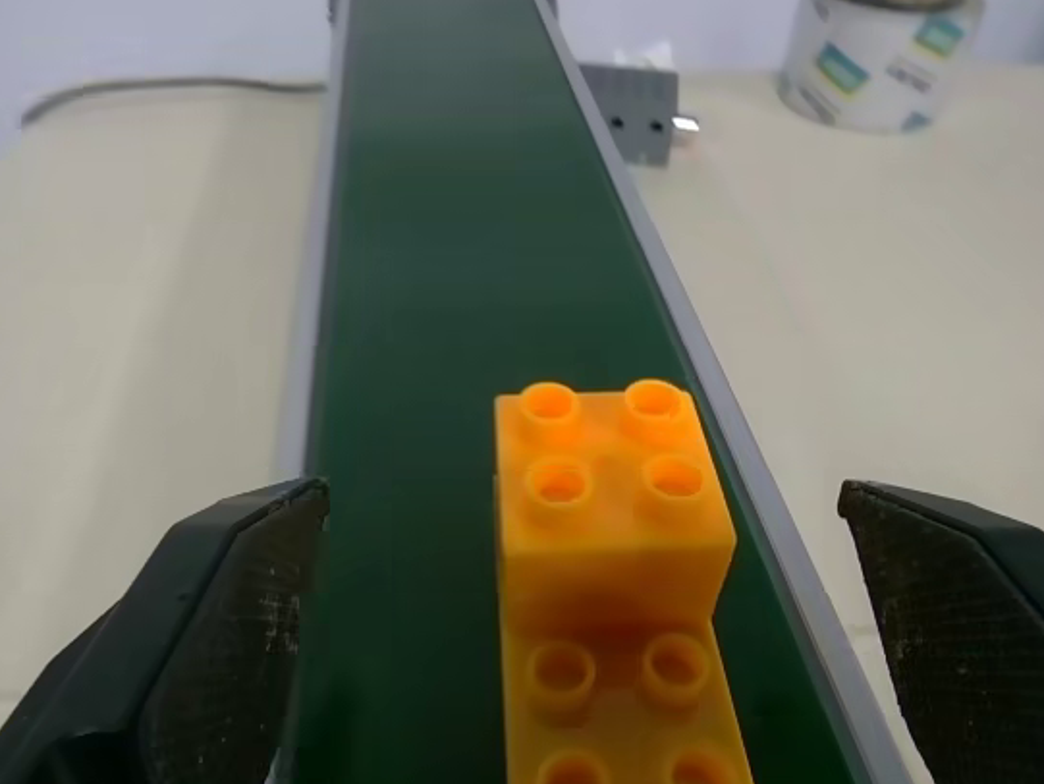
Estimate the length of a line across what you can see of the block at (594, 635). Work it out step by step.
Physical size: about 2.6 cm
Endpoints: (502, 639), (712, 630)
Size in pixels = sqrt((712 - 502)^2 + (639 - 630)^2) = 210 px
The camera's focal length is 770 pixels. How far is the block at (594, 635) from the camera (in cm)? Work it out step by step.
Distance from the camera = focal length * physical size / size in pixels = 770 * 2.6 / 210 = 9.5 cm
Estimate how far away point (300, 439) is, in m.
0.142
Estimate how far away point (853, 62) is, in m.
0.407
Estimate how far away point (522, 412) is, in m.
0.101
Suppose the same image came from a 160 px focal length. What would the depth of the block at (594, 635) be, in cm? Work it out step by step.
Distance from the camera = focal length * physical size / size in pixels = 160 * 2.6 / 210 = 2.0 cm
